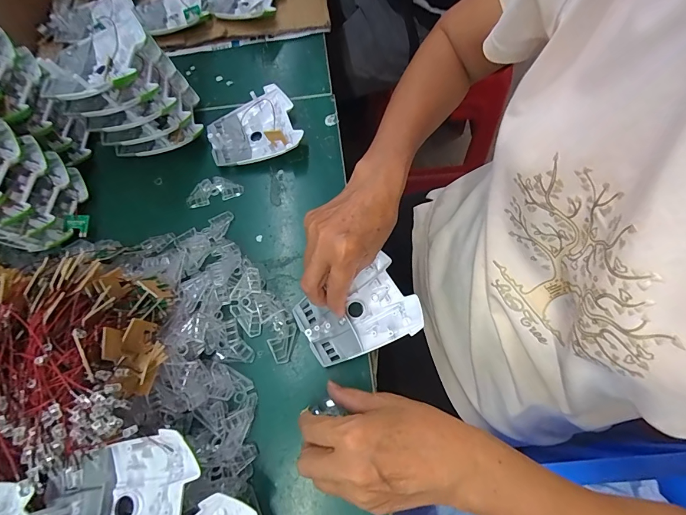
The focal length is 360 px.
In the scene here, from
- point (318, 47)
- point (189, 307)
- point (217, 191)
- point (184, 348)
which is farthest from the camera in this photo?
point (318, 47)

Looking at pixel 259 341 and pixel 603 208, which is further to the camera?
pixel 259 341

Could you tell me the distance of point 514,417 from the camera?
38.6 cm

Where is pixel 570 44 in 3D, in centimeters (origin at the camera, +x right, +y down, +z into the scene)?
(14.8, -13.9, 22.8)

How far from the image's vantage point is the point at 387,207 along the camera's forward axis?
1.033 feet

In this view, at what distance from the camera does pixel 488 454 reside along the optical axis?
23.9 centimetres

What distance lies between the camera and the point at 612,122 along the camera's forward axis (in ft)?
0.676

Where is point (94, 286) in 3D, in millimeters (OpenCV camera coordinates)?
(-211, 24, 303)

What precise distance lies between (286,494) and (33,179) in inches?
15.62

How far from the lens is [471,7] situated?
34.7 cm

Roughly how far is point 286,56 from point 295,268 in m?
0.321

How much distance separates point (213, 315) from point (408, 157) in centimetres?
24.3

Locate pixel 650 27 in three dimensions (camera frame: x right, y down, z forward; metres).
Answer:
(0.158, -0.118, 0.179)

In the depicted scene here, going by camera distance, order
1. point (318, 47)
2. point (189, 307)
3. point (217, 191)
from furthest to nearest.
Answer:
point (318, 47)
point (217, 191)
point (189, 307)

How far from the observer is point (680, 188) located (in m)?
0.175

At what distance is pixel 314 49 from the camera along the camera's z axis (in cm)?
49.9

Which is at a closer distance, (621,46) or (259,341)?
(621,46)

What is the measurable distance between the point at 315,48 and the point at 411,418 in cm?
48.8

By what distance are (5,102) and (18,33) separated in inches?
11.11

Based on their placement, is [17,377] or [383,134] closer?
[17,377]

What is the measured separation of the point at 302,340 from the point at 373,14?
0.634 m

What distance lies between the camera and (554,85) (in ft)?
0.822

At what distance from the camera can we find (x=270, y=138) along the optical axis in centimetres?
42.7
